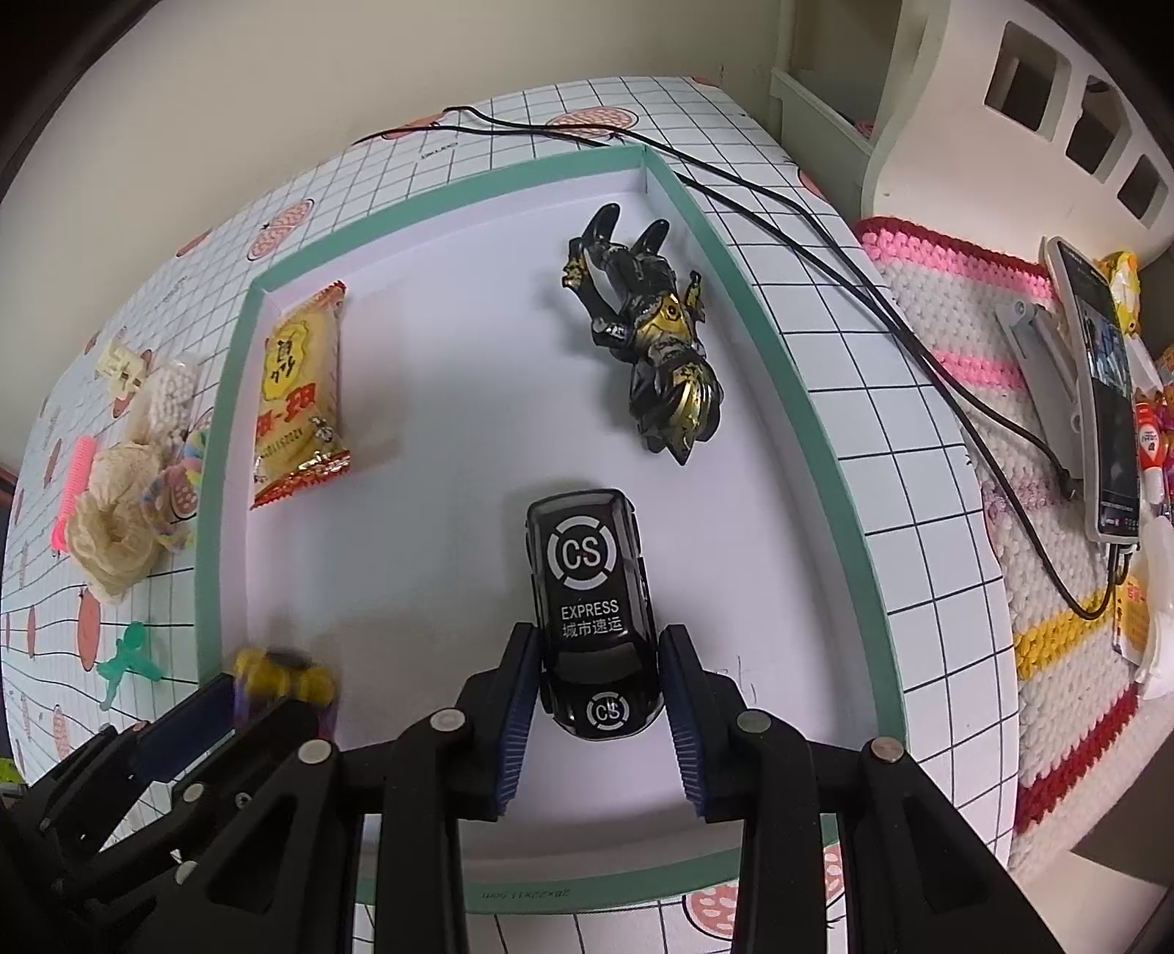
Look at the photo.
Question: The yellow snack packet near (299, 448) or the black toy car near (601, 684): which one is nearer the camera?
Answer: The black toy car

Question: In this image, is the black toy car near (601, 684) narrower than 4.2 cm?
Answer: Yes

